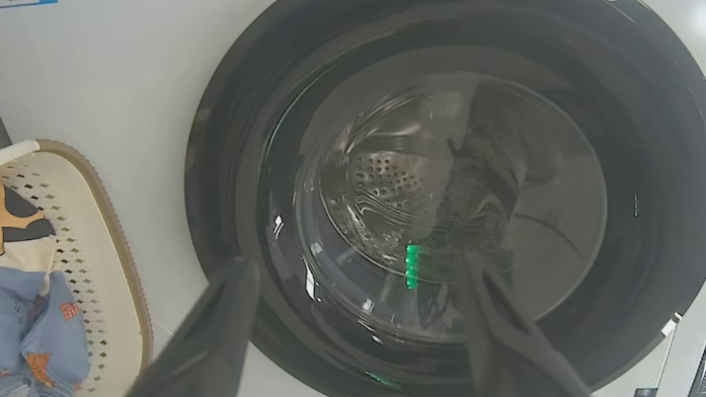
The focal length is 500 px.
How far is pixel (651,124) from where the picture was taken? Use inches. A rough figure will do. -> 14 in from the camera.
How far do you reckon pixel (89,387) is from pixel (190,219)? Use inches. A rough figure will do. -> 8 in
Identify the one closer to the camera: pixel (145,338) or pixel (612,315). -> Pixel (612,315) is nearer the lens.
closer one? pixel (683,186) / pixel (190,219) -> Pixel (683,186), it seems.
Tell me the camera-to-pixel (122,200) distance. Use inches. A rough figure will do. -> That's 20 in.
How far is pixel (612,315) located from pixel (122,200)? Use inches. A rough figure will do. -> Close to 19 in.
